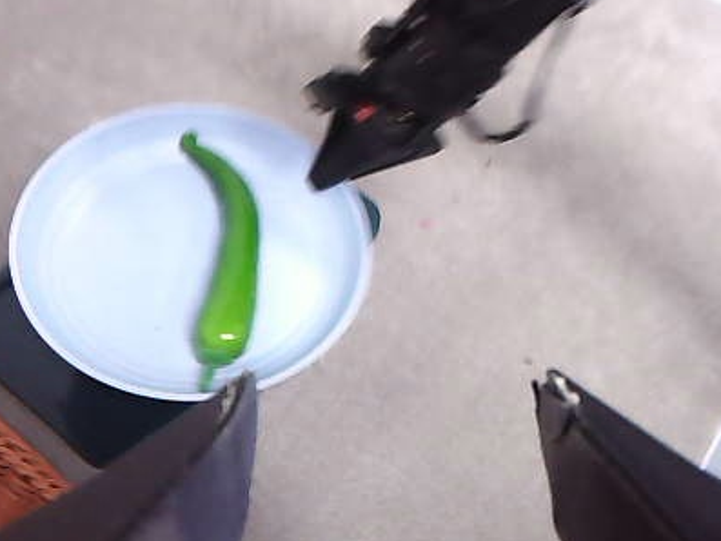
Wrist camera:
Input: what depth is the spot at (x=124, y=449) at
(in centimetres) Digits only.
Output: 49.5
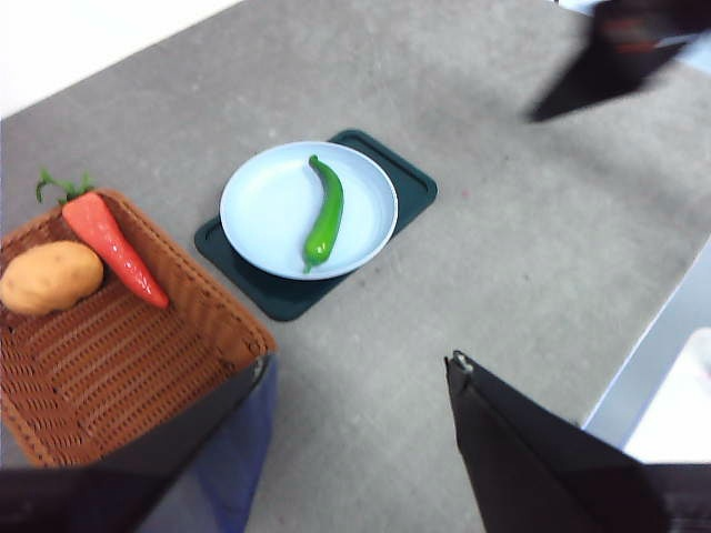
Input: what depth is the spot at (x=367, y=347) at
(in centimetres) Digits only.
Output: 51.3
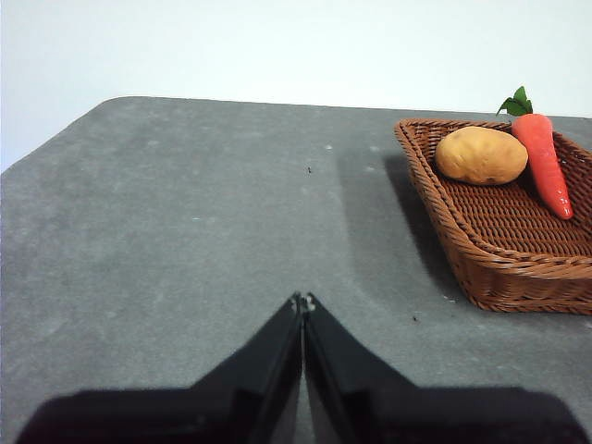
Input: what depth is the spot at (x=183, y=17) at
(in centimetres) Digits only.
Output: 67.2
